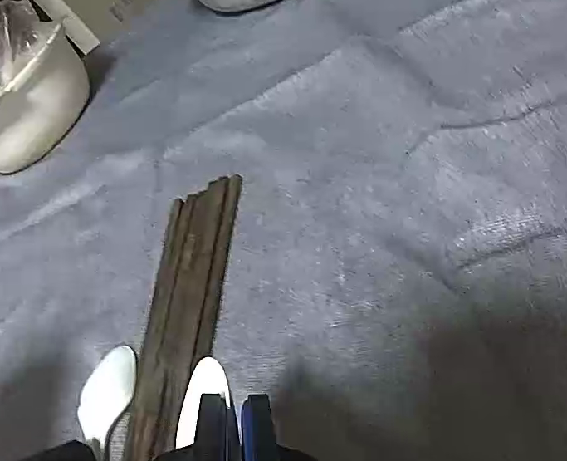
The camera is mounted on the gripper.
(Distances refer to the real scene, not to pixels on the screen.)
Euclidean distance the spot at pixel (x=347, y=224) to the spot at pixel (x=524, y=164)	81 millimeters
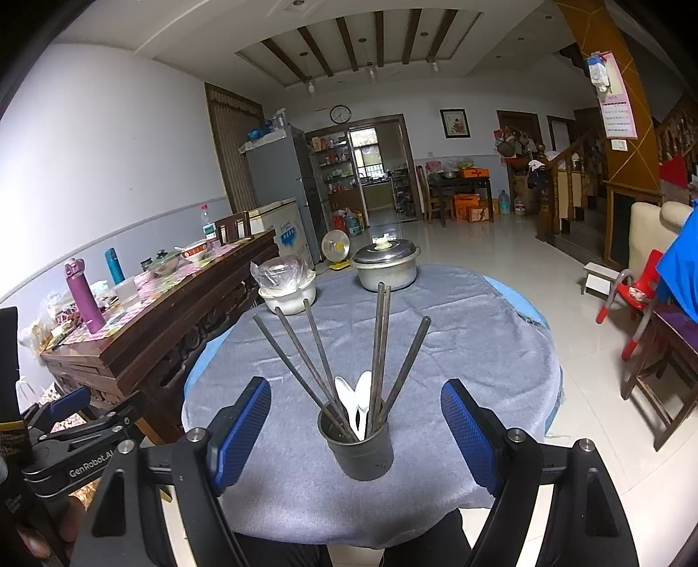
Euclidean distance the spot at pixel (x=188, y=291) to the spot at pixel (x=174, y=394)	279 millimeters
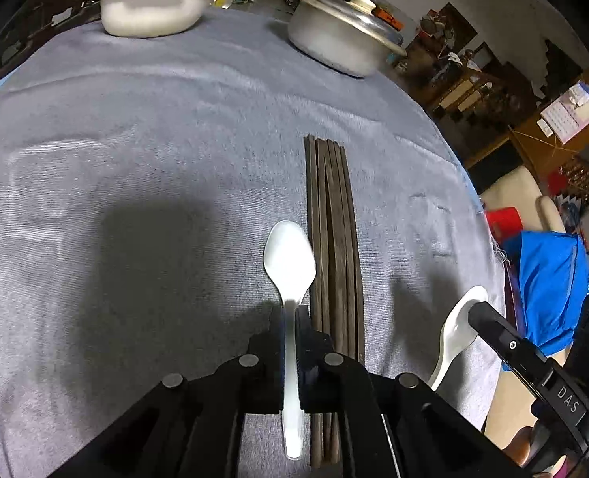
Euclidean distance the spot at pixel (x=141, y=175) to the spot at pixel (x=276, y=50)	300 millimeters
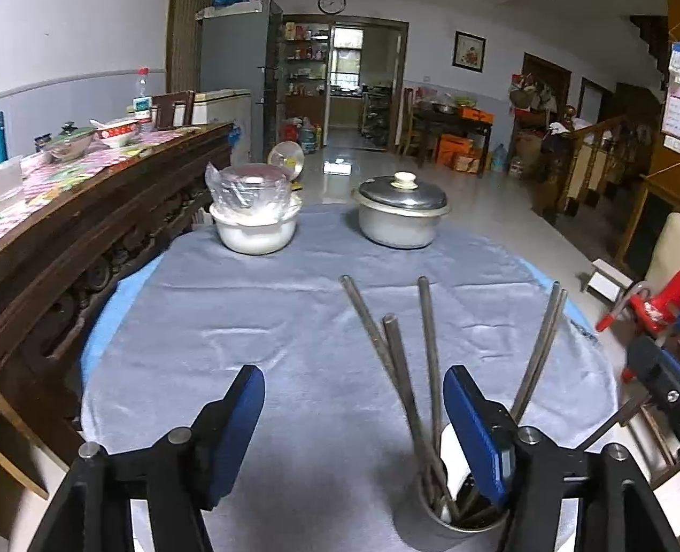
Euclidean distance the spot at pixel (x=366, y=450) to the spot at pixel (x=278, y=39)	3572 millimeters
